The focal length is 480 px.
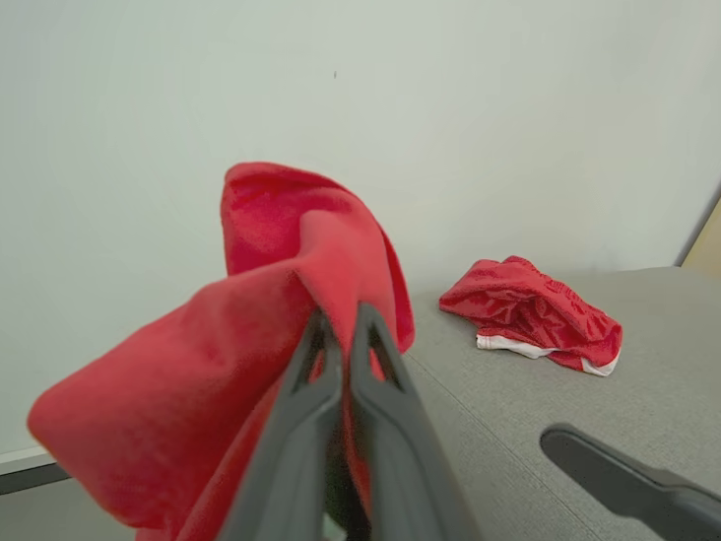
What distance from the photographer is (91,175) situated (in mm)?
505

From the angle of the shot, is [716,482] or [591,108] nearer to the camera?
[716,482]

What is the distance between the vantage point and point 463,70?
73.3 cm

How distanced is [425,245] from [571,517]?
0.52m

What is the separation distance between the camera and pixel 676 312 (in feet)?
2.67

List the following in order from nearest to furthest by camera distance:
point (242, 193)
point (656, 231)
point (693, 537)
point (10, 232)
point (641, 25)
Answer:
point (693, 537), point (242, 193), point (10, 232), point (641, 25), point (656, 231)

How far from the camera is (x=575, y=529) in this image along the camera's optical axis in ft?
1.40

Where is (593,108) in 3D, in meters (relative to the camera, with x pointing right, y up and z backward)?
(0.451, 0.314, -0.957)

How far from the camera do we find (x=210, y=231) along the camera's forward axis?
0.61 m

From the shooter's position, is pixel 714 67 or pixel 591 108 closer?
pixel 591 108

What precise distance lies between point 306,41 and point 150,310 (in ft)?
1.29

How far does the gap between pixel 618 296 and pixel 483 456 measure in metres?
0.50

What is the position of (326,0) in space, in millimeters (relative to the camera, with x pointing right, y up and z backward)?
(-40, 318, -567)

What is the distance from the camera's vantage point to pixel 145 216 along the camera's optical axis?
559mm

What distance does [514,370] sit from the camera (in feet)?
1.87

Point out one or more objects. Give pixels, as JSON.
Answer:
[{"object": "jersey", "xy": [234, 339]}]

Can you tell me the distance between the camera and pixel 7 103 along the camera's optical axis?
0.43 meters

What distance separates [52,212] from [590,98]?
36.39 inches
